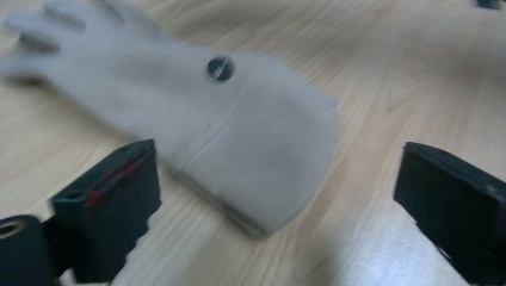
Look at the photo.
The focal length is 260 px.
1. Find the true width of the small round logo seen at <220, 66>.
Probably around 0.014 m.
